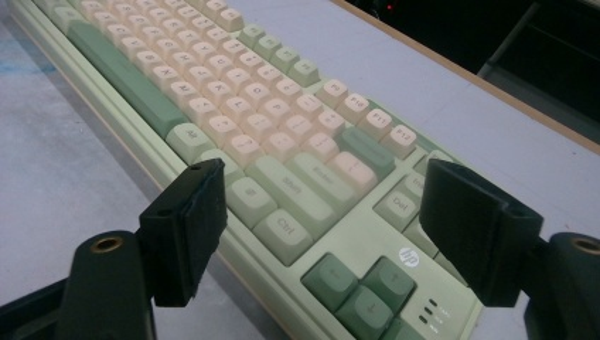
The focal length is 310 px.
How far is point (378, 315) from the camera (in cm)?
12.0
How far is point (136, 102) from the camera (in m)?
0.172
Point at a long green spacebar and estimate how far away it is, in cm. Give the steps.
Position in the image: (140, 92)
Edge pixels: (115, 87), (135, 67)
Size in pixels = √((135 - 115)² + (87 - 67)²) = 28 px
Physical size ≈ 1.7 cm
Distance = focal length × physical size / size in pixels = 310 × 1.7 / 28 = 18.8 cm
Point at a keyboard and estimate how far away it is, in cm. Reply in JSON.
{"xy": [203, 91], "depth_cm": 19.1}
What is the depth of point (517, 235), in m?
0.068
